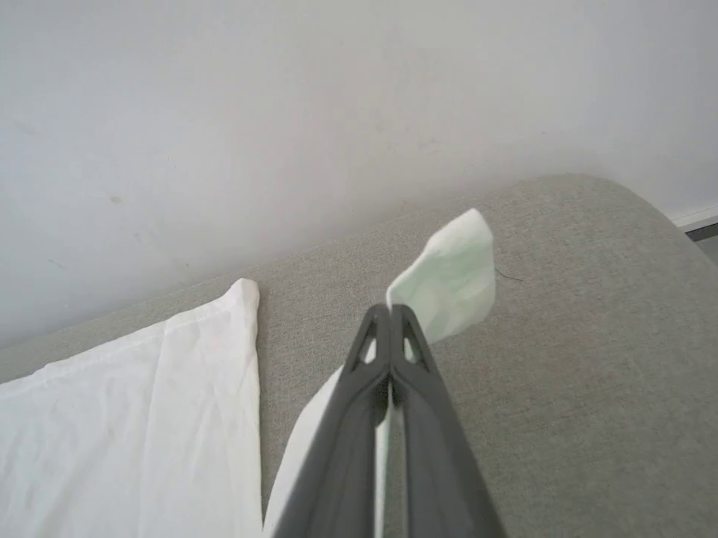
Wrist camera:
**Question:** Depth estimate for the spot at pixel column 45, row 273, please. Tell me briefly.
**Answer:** 16.8 inches or so.

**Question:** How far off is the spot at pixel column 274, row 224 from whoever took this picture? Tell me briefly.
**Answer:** About 16.5 inches from the camera.

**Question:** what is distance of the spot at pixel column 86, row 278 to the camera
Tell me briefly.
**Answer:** The depth is 17.4 inches.

